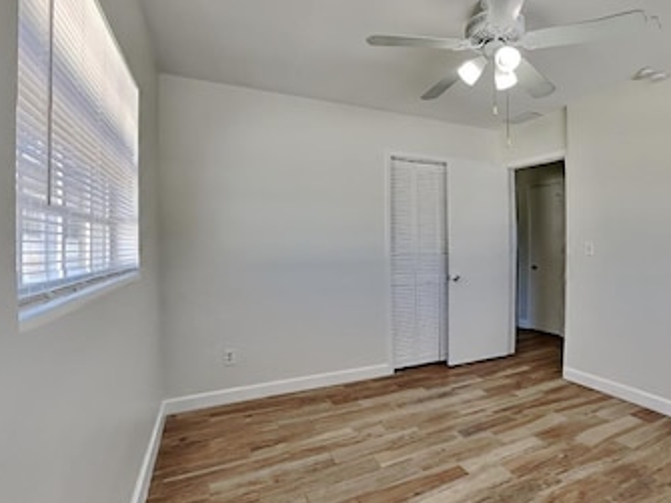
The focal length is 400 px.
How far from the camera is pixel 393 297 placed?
3.53m

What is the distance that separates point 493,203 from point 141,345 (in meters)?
3.08

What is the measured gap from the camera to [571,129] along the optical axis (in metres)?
2.98

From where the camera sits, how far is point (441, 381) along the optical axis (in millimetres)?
3256

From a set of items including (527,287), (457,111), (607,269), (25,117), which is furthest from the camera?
(527,287)

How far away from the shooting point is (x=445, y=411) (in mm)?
2680

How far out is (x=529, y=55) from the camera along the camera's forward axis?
229 cm

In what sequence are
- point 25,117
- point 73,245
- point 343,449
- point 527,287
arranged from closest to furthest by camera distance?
point 25,117 < point 73,245 < point 343,449 < point 527,287

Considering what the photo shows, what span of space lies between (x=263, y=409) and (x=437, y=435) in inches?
49.1

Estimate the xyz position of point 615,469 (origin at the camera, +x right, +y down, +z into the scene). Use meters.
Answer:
(1.48, 1.14, 1.86)

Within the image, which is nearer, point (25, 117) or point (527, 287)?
point (25, 117)

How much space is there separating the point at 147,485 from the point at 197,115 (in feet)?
7.40

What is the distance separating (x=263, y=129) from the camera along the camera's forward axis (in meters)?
3.15

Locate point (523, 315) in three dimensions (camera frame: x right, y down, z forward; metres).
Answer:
(2.61, 0.87, 5.04)

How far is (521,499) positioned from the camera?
5.66ft

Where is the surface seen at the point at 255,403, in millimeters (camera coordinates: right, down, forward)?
(-511, 1104, 3075)

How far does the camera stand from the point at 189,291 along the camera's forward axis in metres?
3.05

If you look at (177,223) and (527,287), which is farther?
(527,287)

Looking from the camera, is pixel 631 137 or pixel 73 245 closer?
pixel 73 245

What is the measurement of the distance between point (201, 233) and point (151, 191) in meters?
0.49

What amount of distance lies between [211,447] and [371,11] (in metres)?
2.53

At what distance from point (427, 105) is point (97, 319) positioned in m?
2.78

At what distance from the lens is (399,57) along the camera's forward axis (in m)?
2.39
